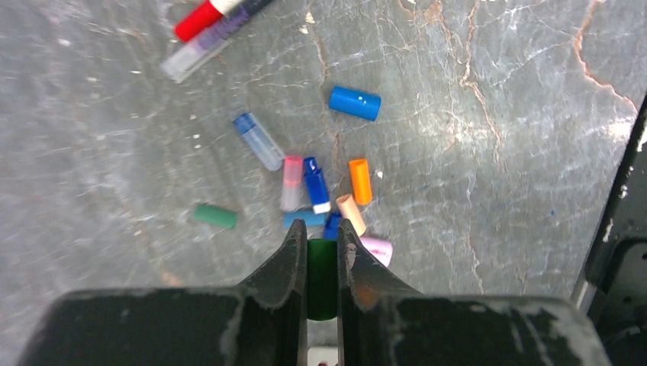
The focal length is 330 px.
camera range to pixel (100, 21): 20.7cm
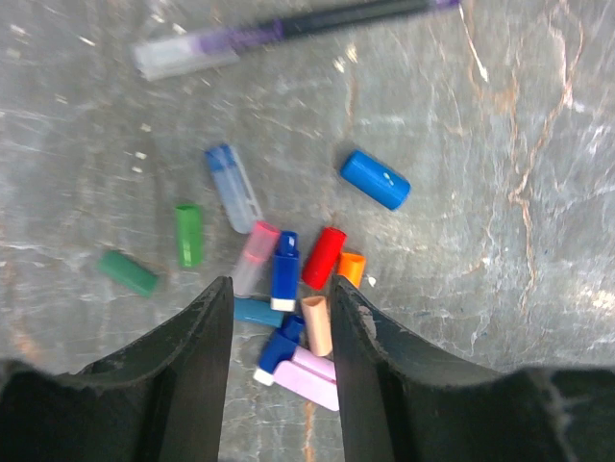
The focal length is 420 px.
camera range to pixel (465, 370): 7.2cm
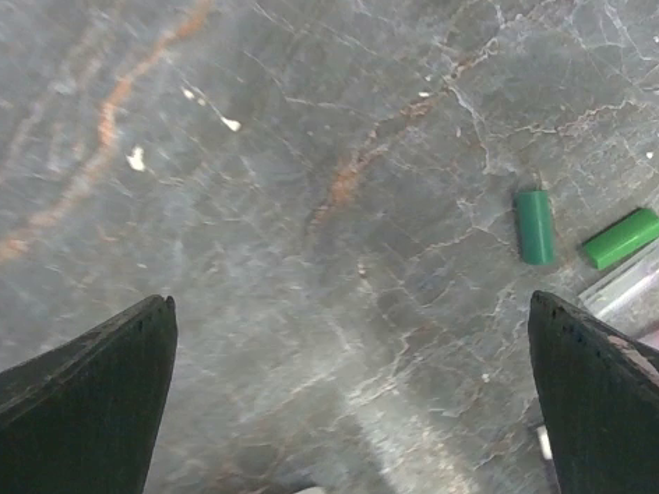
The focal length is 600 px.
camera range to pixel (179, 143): 27.4cm
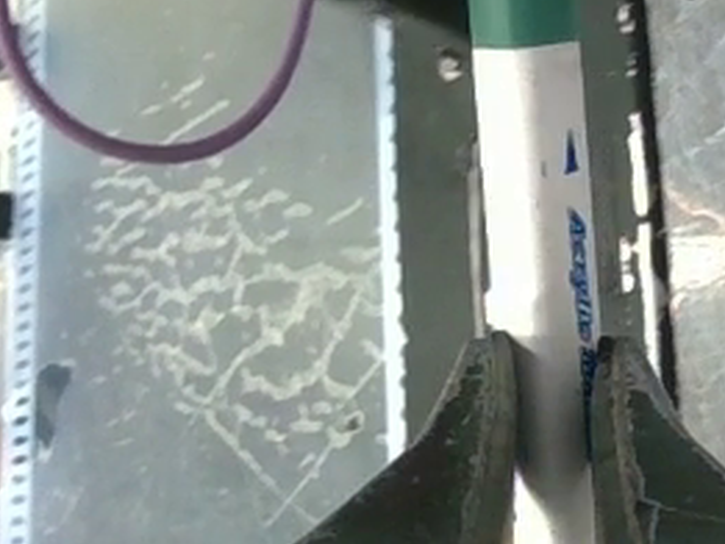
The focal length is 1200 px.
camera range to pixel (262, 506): 48.9cm
